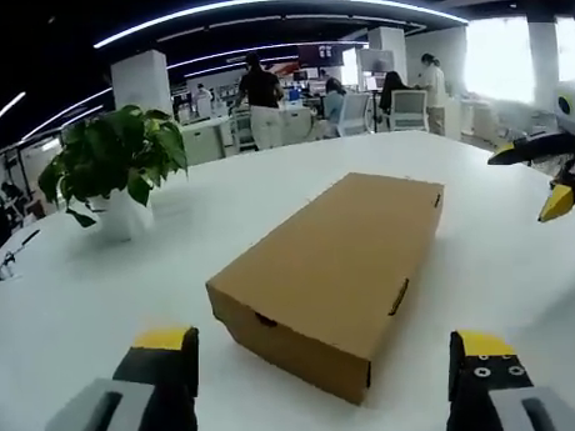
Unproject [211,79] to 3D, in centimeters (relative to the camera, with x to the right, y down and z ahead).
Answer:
(-191.8, -322.3, 556.1)

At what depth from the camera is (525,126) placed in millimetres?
2650

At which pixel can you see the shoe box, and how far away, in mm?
(330,279), 205 mm

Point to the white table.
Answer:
(61, 310)

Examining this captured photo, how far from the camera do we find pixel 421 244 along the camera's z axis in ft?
0.733

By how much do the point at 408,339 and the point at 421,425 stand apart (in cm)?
9.9

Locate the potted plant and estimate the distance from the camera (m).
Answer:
[113,166], 0.429 m

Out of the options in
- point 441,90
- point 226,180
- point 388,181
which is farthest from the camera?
point 441,90

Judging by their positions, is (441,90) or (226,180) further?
(441,90)

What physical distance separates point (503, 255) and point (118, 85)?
20.173 feet

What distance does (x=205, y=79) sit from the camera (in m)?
5.529

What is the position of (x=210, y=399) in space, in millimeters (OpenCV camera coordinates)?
(-82, 177, 203)

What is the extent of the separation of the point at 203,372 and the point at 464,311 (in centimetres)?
29.6

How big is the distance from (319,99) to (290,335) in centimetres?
333.6

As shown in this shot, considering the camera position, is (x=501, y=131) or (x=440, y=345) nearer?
(x=440, y=345)

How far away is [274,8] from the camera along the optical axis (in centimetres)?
363.4

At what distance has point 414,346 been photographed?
0.718 ft

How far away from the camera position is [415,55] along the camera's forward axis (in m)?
4.680

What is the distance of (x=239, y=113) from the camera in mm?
2833

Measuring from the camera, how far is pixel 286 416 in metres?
0.181
